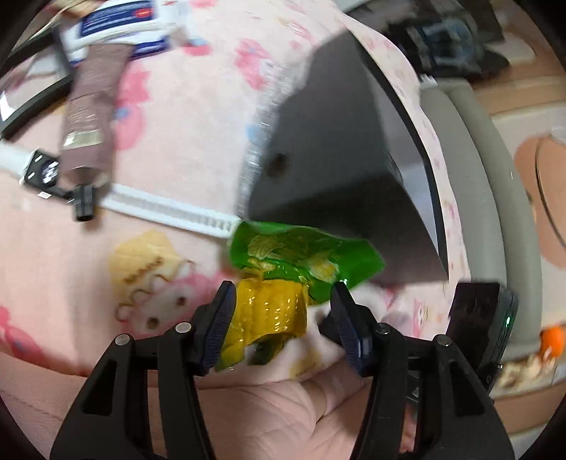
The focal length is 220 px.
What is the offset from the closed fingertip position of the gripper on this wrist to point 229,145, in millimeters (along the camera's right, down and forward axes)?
(-35, -92, 5)

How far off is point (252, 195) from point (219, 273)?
0.053 meters

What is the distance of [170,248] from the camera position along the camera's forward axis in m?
0.107

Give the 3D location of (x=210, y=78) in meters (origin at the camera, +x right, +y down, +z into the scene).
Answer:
(-0.054, -0.114, 0.127)

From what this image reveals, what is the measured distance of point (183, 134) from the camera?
114 millimetres

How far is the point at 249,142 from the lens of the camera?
0.474ft

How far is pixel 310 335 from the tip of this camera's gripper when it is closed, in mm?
70

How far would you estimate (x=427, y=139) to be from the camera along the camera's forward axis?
541mm

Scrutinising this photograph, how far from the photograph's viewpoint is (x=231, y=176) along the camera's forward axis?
0.135 meters

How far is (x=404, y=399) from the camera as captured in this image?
39 mm

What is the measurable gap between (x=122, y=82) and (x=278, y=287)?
0.160m

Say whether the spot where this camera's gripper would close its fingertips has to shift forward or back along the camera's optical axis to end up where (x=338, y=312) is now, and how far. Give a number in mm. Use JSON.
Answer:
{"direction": "back", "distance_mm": 37}

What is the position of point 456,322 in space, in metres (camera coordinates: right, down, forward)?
(0.122, 0.064, 0.105)

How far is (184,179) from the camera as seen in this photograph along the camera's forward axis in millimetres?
114

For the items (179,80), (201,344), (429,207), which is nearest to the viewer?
(201,344)

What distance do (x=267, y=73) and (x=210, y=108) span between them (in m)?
0.085

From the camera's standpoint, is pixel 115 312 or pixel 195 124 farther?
pixel 195 124

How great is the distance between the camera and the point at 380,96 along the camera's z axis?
0.749 feet

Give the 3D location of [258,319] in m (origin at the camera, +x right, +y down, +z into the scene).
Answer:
(-0.012, 0.047, 0.108)

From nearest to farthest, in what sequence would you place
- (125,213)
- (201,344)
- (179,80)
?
(201,344) < (125,213) < (179,80)

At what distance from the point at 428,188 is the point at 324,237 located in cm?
30.7

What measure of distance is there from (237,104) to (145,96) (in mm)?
70

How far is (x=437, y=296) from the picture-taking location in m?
0.370

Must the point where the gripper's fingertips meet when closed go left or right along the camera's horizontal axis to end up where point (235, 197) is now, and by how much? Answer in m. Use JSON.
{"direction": "left", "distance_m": 0.029}

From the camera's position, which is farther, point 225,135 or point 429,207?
point 429,207

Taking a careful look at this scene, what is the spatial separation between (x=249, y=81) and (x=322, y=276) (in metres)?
0.165
